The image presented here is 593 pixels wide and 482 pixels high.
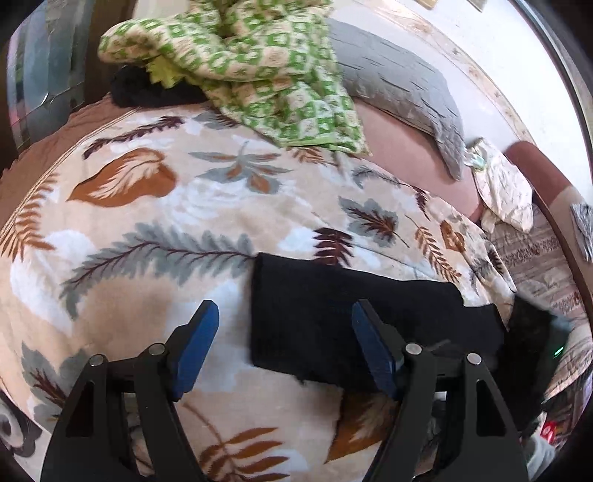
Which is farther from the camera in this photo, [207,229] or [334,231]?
[334,231]

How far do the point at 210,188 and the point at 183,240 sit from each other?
9.3 cm

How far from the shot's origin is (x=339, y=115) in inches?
17.63

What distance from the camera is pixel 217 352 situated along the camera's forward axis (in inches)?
6.52

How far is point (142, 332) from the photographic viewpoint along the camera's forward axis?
14.8cm

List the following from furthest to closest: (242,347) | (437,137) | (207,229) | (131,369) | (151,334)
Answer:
1. (437,137)
2. (207,229)
3. (242,347)
4. (151,334)
5. (131,369)

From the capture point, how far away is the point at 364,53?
421mm

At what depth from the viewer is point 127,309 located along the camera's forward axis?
0.506 feet

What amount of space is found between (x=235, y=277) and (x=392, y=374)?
6.96 inches

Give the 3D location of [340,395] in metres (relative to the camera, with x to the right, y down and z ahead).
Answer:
(0.053, 0.146, 0.179)

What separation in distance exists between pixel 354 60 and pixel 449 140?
36.2 centimetres

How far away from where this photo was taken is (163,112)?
0.37m

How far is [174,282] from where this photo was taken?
0.18m

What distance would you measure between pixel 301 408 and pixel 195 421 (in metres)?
0.09

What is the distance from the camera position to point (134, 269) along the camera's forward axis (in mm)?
176

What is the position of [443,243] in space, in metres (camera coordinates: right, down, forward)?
(0.398, 0.001, 0.473)

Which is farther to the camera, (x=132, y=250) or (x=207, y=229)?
(x=207, y=229)

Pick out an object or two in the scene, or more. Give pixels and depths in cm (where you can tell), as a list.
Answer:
- grey pillow [400, 85]: 43.3 cm
- black garment [148, 90]: 34.1 cm
- striped sofa [538, 267]
- green-patterned quilt [259, 74]: 32.6 cm
- black pants [345, 319]
- leaf-print blanket [156, 222]: 21.1 cm
